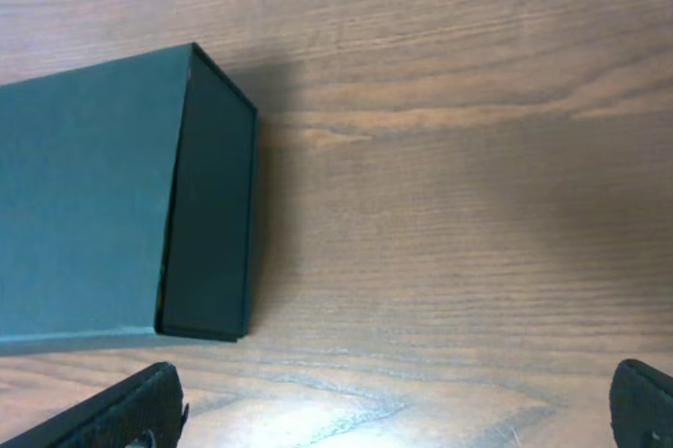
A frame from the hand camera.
- planar fingertip move to the box at pixel x=108, y=146: Left by 6.7 inches, up by 0.4 inches.
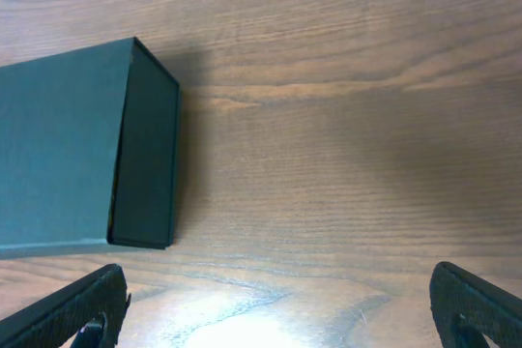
- planar fingertip move to the box at pixel x=73, y=110: Left by 6.7 inches, up by 0.4 inches.
